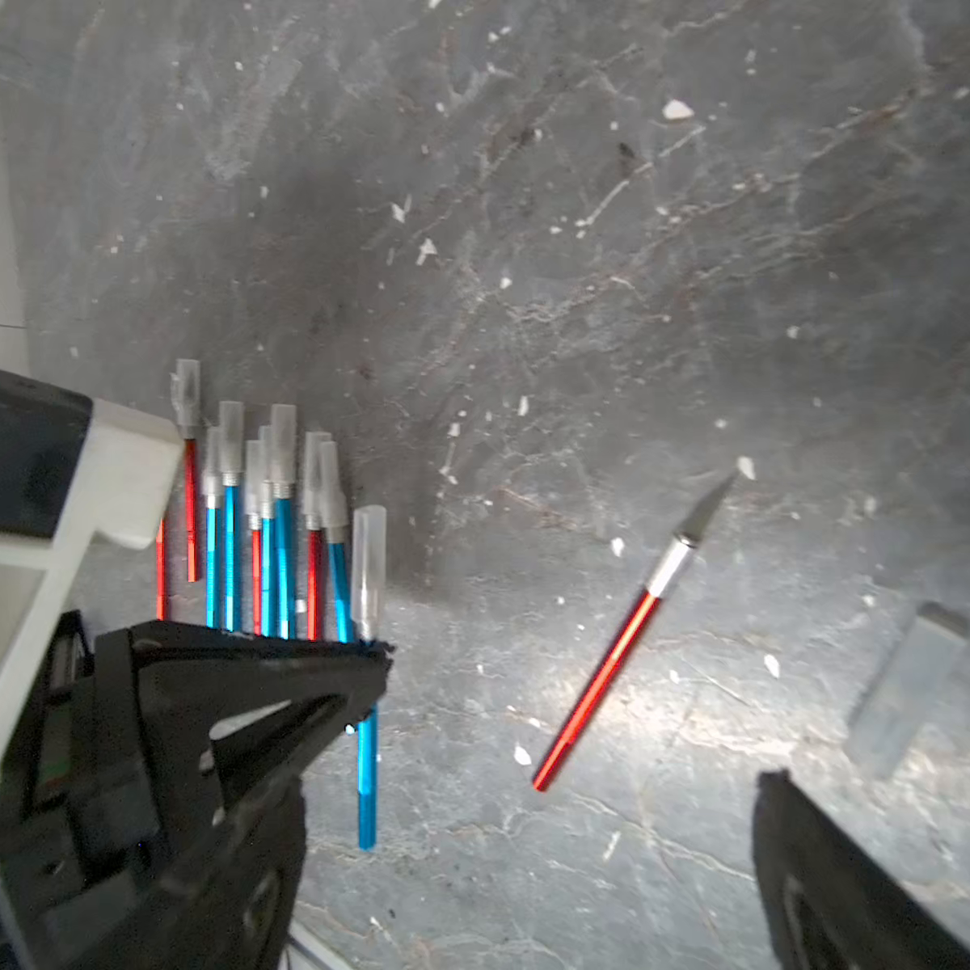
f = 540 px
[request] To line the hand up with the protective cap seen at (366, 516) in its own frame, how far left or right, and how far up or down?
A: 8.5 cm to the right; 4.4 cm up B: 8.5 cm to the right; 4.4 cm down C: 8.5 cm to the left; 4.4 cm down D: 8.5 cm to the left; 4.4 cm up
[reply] C
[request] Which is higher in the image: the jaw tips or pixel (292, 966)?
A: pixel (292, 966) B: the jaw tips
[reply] B
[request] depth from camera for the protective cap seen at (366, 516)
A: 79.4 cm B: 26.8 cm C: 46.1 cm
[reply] B
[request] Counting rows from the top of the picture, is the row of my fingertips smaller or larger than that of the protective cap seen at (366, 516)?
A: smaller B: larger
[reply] B
